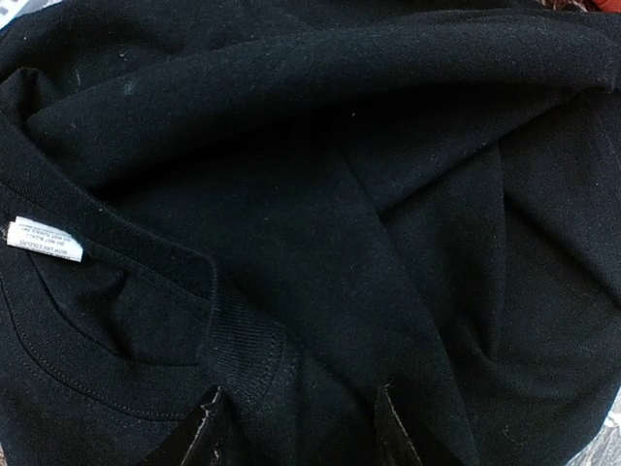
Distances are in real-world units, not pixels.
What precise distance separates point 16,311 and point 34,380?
0.027 m

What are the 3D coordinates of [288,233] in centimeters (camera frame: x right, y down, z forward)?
(-0.4, 0.0, 10.1)

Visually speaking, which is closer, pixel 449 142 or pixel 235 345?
pixel 235 345

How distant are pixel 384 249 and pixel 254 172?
0.048 m

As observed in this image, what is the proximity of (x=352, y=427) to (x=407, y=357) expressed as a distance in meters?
0.027

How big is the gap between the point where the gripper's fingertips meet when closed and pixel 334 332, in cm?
2.5

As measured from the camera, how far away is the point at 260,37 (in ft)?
0.391

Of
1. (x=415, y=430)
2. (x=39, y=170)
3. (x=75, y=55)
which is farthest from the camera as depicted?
(x=75, y=55)

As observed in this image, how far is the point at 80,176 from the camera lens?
0.308ft

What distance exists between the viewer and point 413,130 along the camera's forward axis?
10.3 centimetres

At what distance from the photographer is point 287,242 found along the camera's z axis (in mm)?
101

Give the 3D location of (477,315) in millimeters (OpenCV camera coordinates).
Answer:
(61, 28, 101)

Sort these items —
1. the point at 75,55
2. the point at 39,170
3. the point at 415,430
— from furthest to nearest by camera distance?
the point at 75,55 → the point at 39,170 → the point at 415,430

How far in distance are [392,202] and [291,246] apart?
0.036 m

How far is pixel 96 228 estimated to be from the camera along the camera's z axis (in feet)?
0.306

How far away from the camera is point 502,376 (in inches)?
3.76

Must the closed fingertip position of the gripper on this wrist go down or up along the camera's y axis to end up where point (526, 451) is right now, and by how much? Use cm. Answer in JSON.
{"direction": "down", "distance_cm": 2.9}

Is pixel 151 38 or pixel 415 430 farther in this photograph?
pixel 151 38

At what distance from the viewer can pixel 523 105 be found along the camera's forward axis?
0.090m

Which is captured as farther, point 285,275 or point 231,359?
point 285,275

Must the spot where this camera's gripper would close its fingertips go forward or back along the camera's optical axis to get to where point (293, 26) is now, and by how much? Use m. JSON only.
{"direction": "forward", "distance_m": 0.028}

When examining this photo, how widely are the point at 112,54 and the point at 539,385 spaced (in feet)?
0.711

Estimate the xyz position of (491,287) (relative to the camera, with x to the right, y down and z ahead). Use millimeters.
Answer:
(66, 19, 101)

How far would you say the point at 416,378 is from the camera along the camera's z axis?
9.0 centimetres

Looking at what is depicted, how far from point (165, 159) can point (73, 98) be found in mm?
43

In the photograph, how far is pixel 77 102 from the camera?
3.42 inches

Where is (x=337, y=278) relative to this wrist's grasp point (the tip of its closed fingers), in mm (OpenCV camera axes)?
(10, -39, 4)
